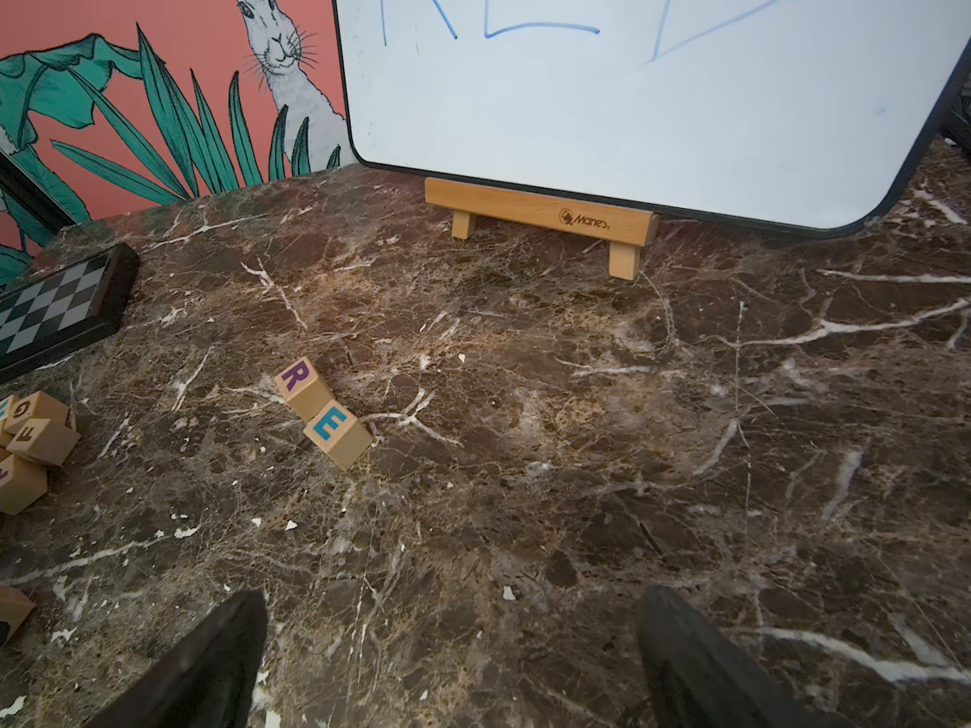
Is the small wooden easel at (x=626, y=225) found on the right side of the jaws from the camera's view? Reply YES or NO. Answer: YES
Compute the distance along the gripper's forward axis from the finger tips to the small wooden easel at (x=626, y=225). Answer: 23 centimetres
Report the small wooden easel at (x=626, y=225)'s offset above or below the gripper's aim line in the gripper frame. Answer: up 5 centimetres
